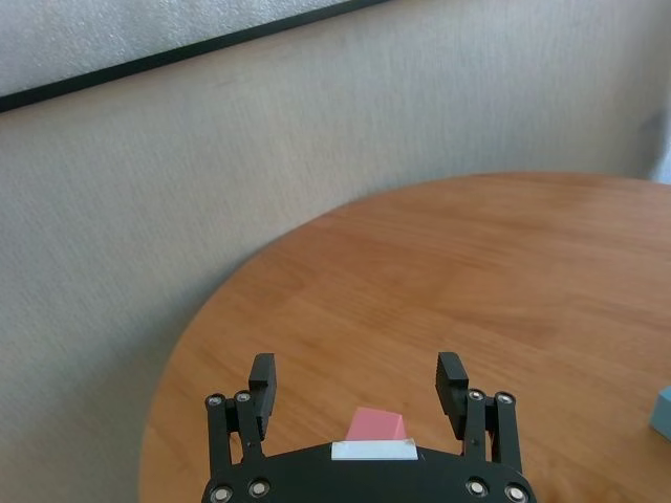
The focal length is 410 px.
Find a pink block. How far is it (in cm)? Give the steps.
Location: (371, 424)
Endpoints: (350, 424), (402, 423)
Size in the image = sqrt((402 - 350)**2 + (424 - 423)**2) = 52 px
Real size ~ 3.3 cm
Depth = focal length * real size / size in the image = 410 * 3.3 / 52 = 26.0 cm
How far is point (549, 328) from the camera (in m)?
0.328
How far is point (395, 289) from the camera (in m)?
0.413
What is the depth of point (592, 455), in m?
0.241
